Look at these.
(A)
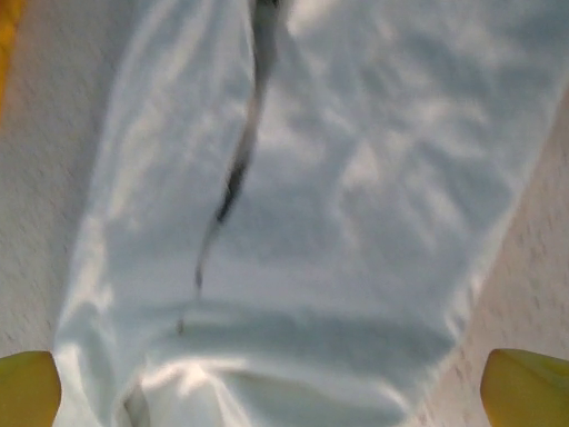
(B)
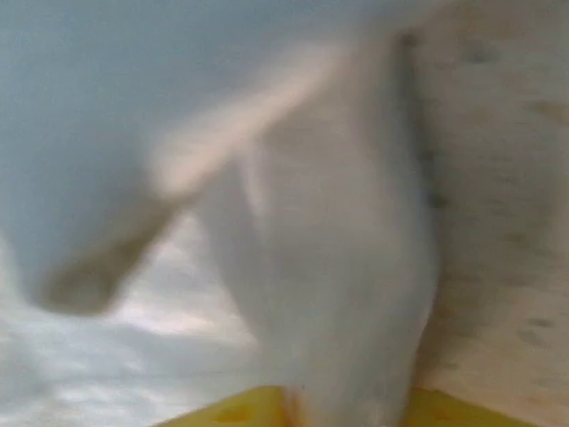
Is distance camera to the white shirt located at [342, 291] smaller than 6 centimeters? no
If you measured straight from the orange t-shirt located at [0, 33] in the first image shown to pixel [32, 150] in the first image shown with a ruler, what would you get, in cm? Just about 9.7 centimeters.
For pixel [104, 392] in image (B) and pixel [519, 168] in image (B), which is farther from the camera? Pixel [104, 392] in image (B) is further away.
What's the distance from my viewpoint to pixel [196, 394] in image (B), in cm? Roughly 10.5 centimeters.
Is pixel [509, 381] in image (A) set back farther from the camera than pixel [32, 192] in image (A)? no
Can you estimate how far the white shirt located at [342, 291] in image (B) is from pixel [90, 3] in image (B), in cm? It comes to 5.6 centimeters.
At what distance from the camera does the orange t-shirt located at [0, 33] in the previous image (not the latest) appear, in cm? It's 33.1 centimeters away.
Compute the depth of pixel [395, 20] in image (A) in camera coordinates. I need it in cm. It's 22.0 centimeters away.
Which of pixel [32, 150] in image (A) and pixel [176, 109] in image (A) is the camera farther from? pixel [32, 150] in image (A)
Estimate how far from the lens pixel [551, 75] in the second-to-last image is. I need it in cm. I'd say 19.4 centimeters.
